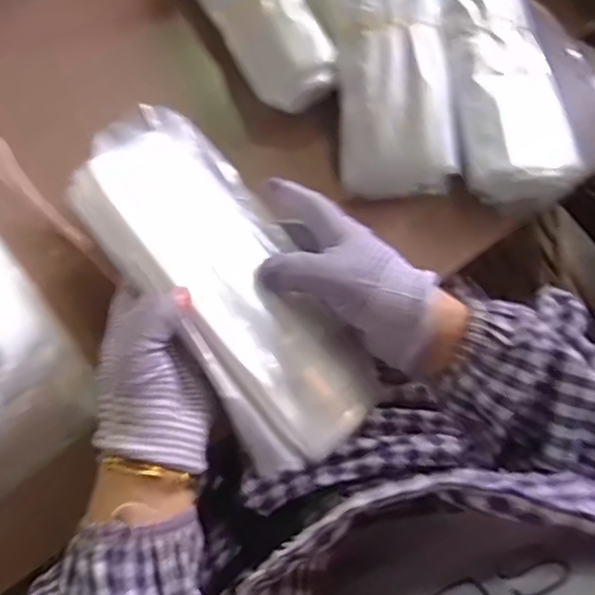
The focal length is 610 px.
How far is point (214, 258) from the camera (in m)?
0.37
